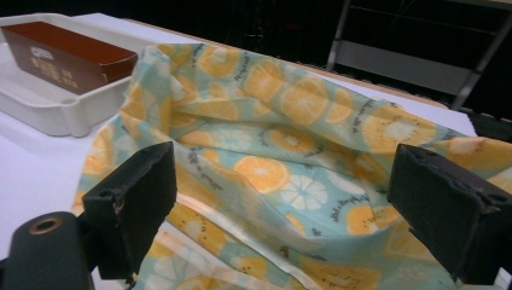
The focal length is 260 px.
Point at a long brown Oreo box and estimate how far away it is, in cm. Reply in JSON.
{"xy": [67, 57], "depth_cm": 28.4}
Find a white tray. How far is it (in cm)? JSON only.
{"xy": [63, 112], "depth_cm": 23.8}
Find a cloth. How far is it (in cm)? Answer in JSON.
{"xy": [286, 141], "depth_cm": 27.3}
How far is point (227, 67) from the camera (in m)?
0.296
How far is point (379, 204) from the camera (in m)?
0.224
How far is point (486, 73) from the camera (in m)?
1.397
